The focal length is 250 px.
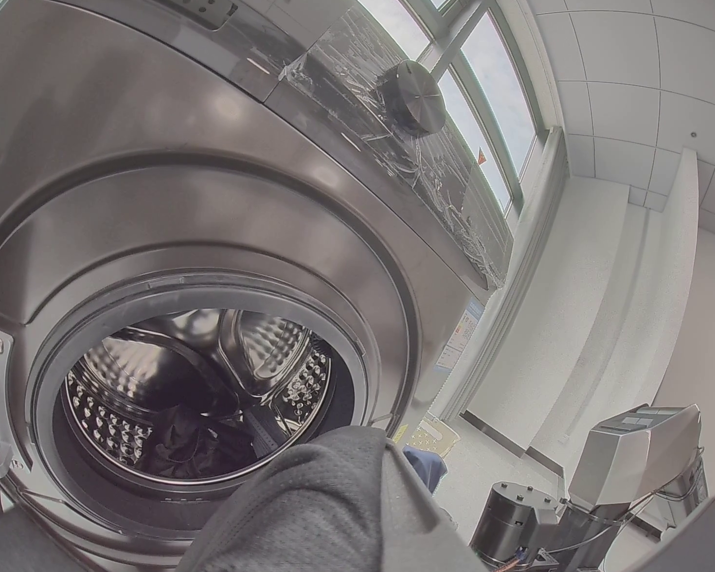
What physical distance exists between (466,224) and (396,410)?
0.800ft

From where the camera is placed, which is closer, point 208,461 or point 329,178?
point 329,178

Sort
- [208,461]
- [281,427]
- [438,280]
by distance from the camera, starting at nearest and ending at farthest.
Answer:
[438,280] < [208,461] < [281,427]

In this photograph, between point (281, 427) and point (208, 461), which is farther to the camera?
point (281, 427)

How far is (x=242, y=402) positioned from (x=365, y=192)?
526 mm

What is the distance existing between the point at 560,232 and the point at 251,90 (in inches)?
111.70

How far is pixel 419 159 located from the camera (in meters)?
0.18

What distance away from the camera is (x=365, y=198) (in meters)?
0.18

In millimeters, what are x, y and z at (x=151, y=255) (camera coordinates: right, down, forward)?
(-115, -19, 118)

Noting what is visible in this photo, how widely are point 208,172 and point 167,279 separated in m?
0.06

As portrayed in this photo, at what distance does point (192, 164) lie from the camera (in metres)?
0.12

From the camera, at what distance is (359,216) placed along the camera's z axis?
0.590 feet

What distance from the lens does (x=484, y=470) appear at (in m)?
1.26

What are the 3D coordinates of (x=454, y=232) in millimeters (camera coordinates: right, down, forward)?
(97, -55, 243)

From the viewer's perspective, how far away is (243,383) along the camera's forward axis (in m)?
0.49

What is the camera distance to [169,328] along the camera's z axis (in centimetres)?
36.0

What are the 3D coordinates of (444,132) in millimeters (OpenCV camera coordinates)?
(77, -139, 201)

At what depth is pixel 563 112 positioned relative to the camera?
1569mm

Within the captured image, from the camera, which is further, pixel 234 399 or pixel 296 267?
pixel 234 399

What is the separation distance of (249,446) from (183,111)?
0.50m

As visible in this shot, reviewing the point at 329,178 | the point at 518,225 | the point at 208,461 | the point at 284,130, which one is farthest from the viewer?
the point at 518,225

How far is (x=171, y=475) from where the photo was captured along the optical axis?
24.6cm

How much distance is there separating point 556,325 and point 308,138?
2506 millimetres
